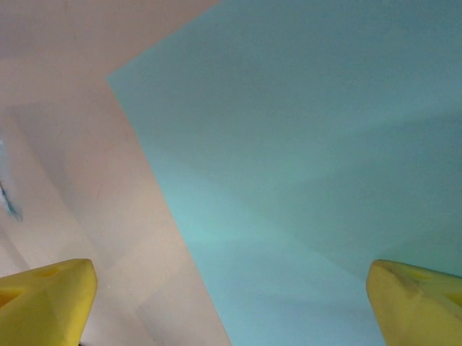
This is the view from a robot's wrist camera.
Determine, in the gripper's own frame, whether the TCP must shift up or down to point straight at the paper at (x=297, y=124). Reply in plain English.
To aim directly at the paper at (x=297, y=124), the end effector must shift, in its own frame, up.
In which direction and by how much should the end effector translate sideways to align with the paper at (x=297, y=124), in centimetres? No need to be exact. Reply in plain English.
The side-to-side move that centers the gripper on the paper at (x=297, y=124) is 2 centimetres right.
